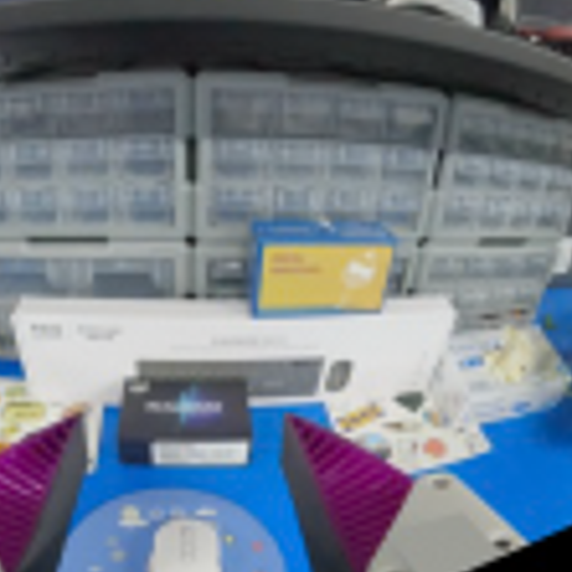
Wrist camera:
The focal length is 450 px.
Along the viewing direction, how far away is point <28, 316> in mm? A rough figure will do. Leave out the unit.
438
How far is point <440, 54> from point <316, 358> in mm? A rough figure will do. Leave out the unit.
467
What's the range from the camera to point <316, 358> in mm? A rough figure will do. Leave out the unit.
530
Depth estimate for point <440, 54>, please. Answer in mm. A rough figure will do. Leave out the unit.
580
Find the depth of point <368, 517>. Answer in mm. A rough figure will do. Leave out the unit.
99
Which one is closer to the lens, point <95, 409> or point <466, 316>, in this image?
point <95, 409>
